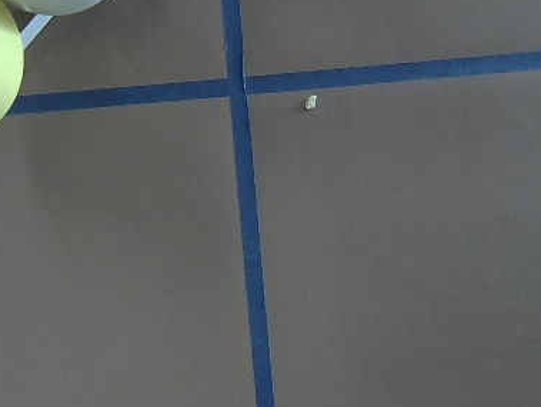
Estimate how far the spot at (x=201, y=293) lies from the spot at (x=226, y=146) in the physical scene. Tell me briefly.
About 8.1 cm apart.

Distance of the spot at (x=201, y=293) from the lens? Answer in a sentence.
The camera is 36.2 cm from the spot at (x=201, y=293).

Depth to the spot at (x=220, y=383), please. Answer in a sentence.
It's 36.3 cm away.

Does the gap between the lens and the spot at (x=214, y=132) exceed 18 cm? (Y/N)
Y

what is distance of the spot at (x=291, y=146) to the camera
Answer in a sentence.
That's 36.2 cm.

